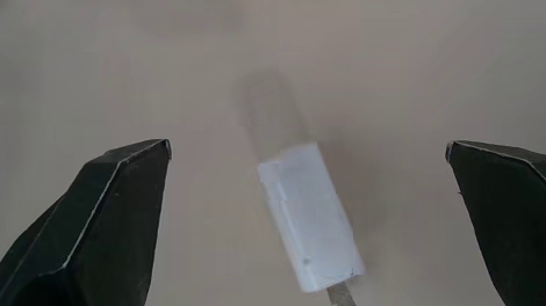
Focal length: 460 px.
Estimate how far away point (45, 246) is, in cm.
6.1
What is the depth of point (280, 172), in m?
0.159
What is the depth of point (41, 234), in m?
0.063
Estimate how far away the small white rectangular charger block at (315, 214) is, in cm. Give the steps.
True size ≈ 2.3 cm
Opposite edges: (279, 229), (341, 205)
Apparent size = √((341 - 279)² + (229 - 205)²) = 66 px
Depth = focal length · true size / apparent size = 460 · 2.3 / 66 = 16.0 cm
